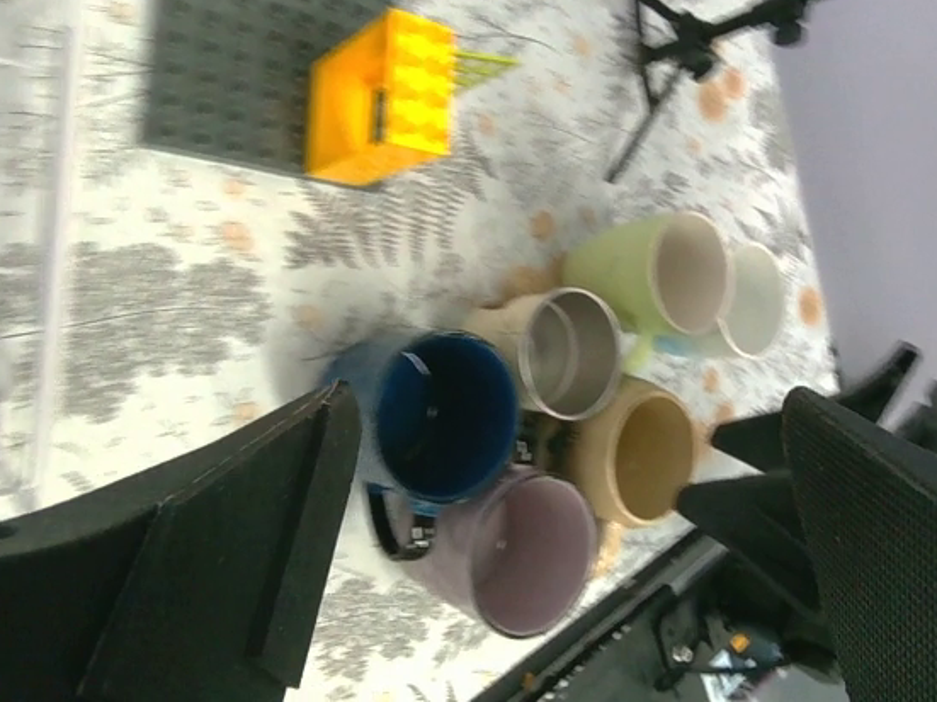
With respect to the pale green mug, the fingertips show up on the left side of the frame.
With respect to the yellow block at column 380, row 99, the fingertips show up on the right side of the frame.
From the camera's view, relative to the mauve cup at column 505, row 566, the pale green mug is on the right.
The pale green mug is the target; the vertical direction the mauve cup needs to travel in the image is up.
Vertical direction of the yellow block at column 380, row 99 from the pale green mug in the frame: up
